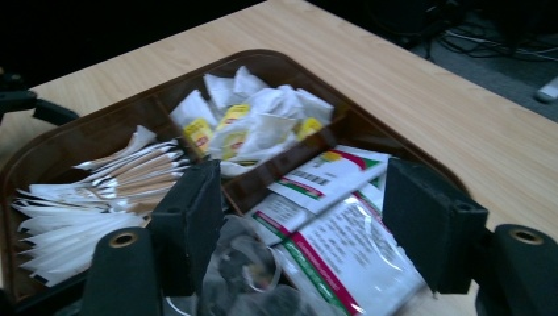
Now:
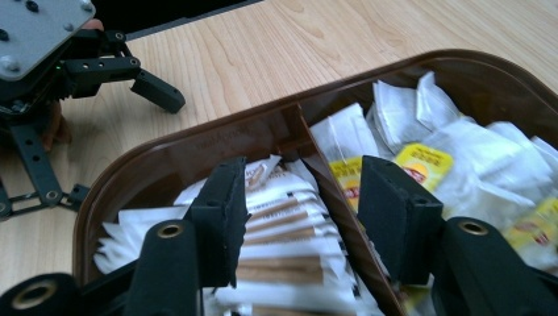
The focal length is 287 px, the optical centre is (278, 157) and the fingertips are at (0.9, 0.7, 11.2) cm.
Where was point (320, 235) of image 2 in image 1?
[176, 164]
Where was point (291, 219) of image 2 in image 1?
[158, 160]
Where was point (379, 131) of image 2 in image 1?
[213, 103]
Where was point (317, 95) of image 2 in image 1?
[167, 88]
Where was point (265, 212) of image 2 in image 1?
[140, 161]
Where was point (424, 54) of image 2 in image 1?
[233, 55]
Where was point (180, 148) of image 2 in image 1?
[70, 135]
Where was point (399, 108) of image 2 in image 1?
[223, 88]
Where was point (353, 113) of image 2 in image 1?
[193, 95]
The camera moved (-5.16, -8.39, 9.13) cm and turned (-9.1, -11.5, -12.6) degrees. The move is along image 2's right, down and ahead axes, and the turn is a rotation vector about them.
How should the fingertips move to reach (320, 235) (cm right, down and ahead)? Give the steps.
In image 1: (176, 164)
Lens distortion: small
Corrected for the turn = (176, 164) rotated by (9.1, 11.5, 12.6) degrees = (242, 104)
Disparity in y = 104 - 235 = -131 px
Pixels from centre = 104 - 157 = -53 px
Depth = (focal length · move down - pixels from centre · move ahead) / disparity = (287 · (-8.39) - (-53) · 9.13) / (-131) = (-2407.93 - (-483.89)) / (-131) = -1924.04 / (-131) = 14.7 cm
Right of the camera = (x - centre x) · depth / focal length = (320 - 278) · 14.7 / 287 = 2.2 cm
Down from the camera = (y - centre y) · depth / focal length = (235 - 157) · 14.7 / 287 = 4.0 cm
Offset = (right, down, depth) - fingertips = (2.2, 4.0, 14.7) - (0.9, 0.7, 11.2) = (1.3, 3.3, 3.5) cm
Would closing now pinch that exact spot? no
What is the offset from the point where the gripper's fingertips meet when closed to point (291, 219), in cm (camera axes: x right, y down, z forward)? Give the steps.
In image 1: (158, 160)
Lens distortion: small
Corrected for the turn = (158, 160) rotated by (9.1, 11.5, 12.6) degrees = (226, 96)
Disparity in y = 96 - 219 = -123 px
Pixels from centre = 96 - 157 = -61 px
Depth = (focal length · move down - pixels from centre · move ahead) / disparity = (287 · (-8.39) - (-61) · 9.13) / (-123) = (-2407.93 - (-556.93)) / (-123) = -1851 / (-123) = 15.0 cm
Right of the camera = (x - centre x) · depth / focal length = (291 - 278) · 15.0 / 287 = 0.7 cm
Down from the camera = (y - centre y) · depth / focal length = (219 - 157) · 15.0 / 287 = 3.2 cm
Offset = (right, down, depth) - fingertips = (0.7, 3.2, 15.0) - (0.9, 0.7, 11.2) = (-0.2, 2.5, 3.8) cm
Would closing now pinch that exact spot? no
